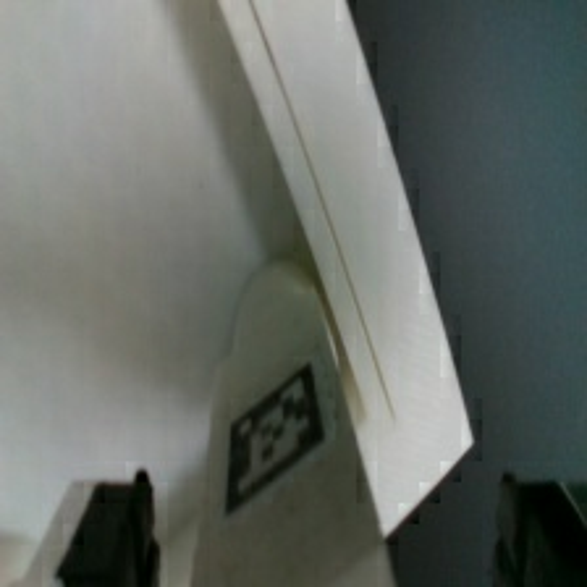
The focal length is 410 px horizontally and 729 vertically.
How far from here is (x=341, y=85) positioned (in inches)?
4.28

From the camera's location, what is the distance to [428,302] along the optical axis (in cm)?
12.3

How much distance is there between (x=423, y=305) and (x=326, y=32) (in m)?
0.053

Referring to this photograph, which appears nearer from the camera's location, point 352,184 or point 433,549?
point 352,184

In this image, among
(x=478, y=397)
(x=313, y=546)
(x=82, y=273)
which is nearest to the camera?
(x=313, y=546)

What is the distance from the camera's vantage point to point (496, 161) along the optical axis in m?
0.150

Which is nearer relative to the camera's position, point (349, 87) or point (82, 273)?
point (349, 87)

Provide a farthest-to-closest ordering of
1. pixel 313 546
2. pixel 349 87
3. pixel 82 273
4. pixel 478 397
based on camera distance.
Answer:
pixel 478 397 → pixel 82 273 → pixel 349 87 → pixel 313 546

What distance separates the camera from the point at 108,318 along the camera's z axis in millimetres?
137

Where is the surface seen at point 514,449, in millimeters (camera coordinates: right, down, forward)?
(90, 37, 172)

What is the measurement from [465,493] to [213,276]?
0.115 meters

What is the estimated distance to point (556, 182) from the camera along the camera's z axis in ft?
0.506

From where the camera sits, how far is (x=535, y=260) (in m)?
0.158

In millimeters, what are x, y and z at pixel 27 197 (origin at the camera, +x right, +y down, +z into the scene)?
(-83, -16, 128)

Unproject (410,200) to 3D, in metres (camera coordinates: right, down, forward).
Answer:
(0.040, -0.018, 0.148)

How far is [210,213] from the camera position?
0.444ft

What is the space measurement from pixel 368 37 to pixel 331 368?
0.075 meters

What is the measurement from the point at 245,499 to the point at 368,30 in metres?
0.096

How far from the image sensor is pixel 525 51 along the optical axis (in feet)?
0.474

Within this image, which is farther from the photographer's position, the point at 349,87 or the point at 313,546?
the point at 349,87

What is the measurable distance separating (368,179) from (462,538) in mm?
111

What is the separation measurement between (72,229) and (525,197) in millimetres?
157

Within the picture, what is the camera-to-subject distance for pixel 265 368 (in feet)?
0.339
